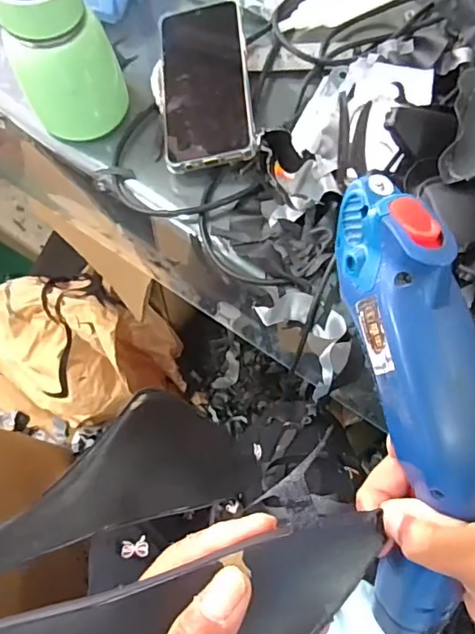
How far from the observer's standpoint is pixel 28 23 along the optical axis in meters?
0.43

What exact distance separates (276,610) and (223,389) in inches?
35.14

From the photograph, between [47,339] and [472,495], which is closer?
[472,495]

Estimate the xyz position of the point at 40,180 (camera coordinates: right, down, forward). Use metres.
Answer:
(-0.314, -0.212, 0.917)

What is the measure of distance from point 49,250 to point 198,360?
46.4 cm

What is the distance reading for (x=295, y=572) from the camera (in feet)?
0.66

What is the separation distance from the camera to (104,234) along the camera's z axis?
86.4 cm

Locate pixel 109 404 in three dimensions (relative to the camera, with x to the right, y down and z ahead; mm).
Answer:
(-277, 197, 1144)

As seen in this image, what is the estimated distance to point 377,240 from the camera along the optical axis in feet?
0.65

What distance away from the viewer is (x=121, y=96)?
1.660ft

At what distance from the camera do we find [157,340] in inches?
41.63

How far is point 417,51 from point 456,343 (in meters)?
0.39

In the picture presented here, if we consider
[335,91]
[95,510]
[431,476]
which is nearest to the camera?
[431,476]

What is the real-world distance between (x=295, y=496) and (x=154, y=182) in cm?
37.3

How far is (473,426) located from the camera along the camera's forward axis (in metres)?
0.20

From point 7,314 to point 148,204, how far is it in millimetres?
713

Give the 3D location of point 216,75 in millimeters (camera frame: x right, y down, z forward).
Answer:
(-15, -202, 485)

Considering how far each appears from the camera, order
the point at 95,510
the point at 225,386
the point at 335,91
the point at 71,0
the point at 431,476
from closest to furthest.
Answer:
1. the point at 431,476
2. the point at 95,510
3. the point at 71,0
4. the point at 335,91
5. the point at 225,386

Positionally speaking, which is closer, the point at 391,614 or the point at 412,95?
the point at 391,614

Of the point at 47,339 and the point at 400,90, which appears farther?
the point at 47,339

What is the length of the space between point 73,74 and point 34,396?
2.821 ft

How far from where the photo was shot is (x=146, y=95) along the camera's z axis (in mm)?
521

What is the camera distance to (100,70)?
479 mm
